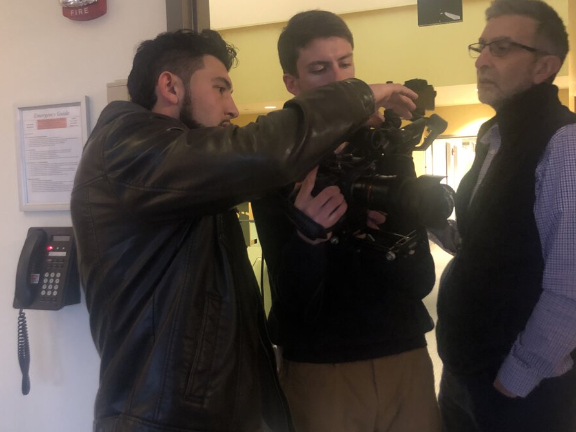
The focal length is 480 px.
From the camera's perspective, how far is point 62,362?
1.35 metres

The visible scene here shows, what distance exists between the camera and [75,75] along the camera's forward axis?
4.25ft

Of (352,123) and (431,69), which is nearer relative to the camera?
(352,123)

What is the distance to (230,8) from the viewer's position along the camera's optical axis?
3.87m

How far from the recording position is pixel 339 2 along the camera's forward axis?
12.5ft

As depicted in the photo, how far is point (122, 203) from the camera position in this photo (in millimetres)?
747

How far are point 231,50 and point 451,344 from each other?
2.89 feet

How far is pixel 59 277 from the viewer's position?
1255 millimetres

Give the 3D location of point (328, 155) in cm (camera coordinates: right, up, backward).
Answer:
(7, 10, -82)

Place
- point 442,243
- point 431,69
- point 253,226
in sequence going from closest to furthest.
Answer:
point 442,243
point 253,226
point 431,69

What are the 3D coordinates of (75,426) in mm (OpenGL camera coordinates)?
(-597, -590, -1349)

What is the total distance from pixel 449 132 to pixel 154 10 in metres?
4.39

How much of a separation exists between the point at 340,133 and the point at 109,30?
0.83 meters

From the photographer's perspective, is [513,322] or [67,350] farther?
[67,350]

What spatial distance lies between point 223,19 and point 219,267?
3.74 metres

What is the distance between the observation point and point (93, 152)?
770mm

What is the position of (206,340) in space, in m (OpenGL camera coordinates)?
(-0.13, -0.20, -0.78)

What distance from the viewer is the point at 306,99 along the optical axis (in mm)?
738

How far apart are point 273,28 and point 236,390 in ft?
13.3

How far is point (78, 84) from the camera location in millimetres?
1295

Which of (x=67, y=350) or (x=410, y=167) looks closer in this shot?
(x=410, y=167)

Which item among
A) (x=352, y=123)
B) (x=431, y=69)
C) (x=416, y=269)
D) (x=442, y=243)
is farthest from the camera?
(x=431, y=69)

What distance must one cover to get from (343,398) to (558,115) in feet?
2.54
